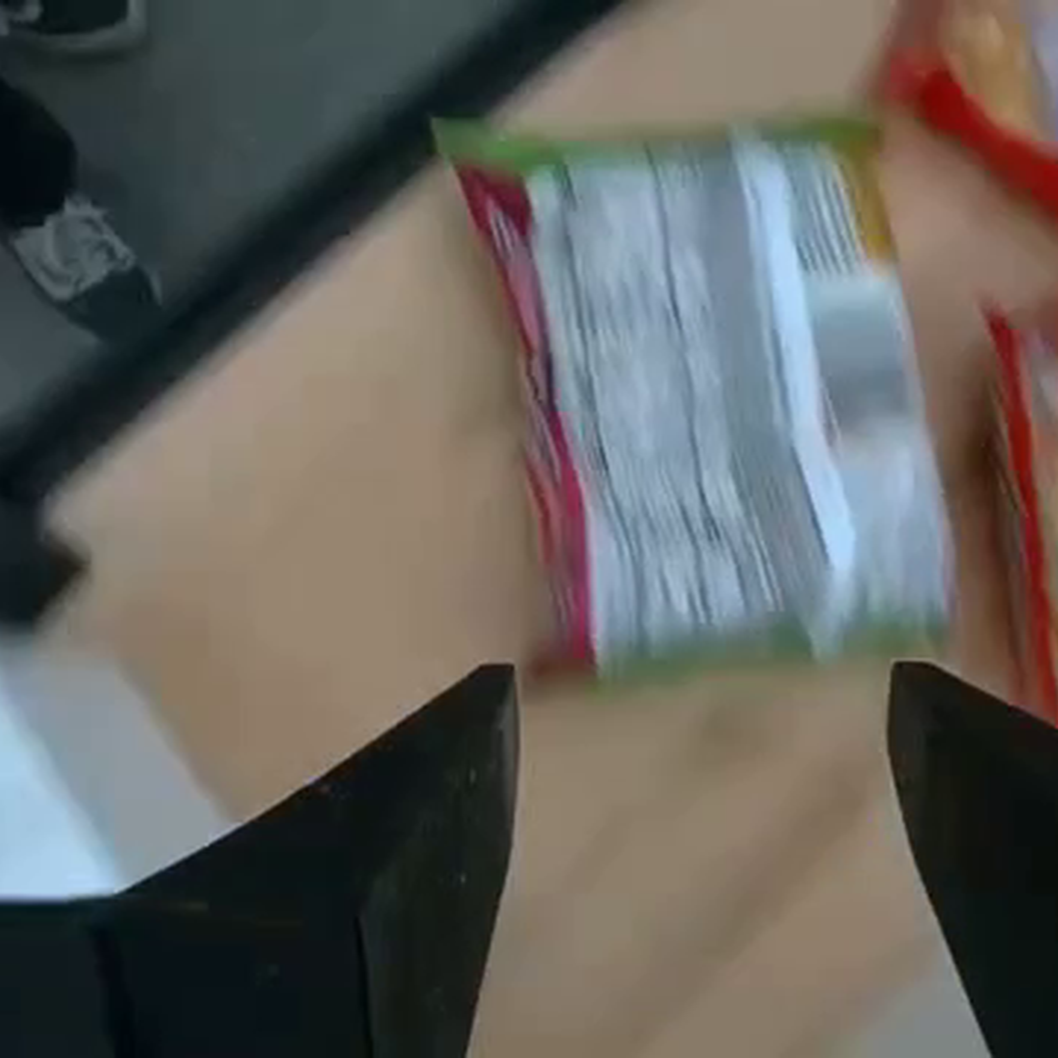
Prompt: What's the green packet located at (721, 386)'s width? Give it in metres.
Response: Side to side, the width of the green packet located at (721, 386) is about 0.091 m.

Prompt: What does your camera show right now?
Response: A packet lies on a light wooden surface beyond my two dark gripper fingers, with parts of other red items at the right edge.

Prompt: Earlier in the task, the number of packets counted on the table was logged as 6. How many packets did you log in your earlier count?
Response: I logged 6 packets.

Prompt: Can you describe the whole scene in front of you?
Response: I'm looking down at a light wooden table with a dark edge, where a packet with a pale printed panel and green ends is lying. Red-edged items are partly visible on the right, and my two black gripper fingers are in the foreground. Past the table at the upper left there is a grey floor with someone's shoes on it, and the picture is blurred.

